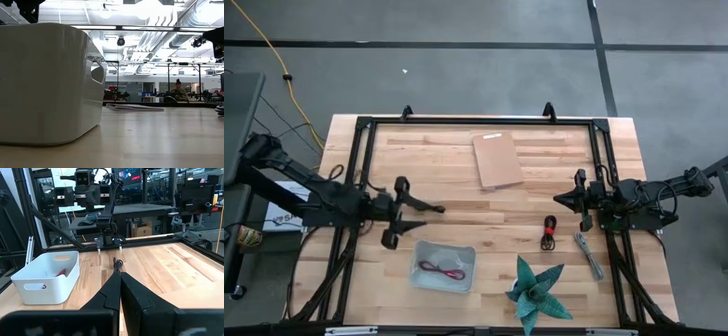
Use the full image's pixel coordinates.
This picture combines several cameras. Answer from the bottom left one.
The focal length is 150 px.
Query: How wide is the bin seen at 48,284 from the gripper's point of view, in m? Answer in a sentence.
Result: It measures about 0.188 m.
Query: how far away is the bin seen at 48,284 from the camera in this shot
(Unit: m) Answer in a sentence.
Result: That's 0.372 m.
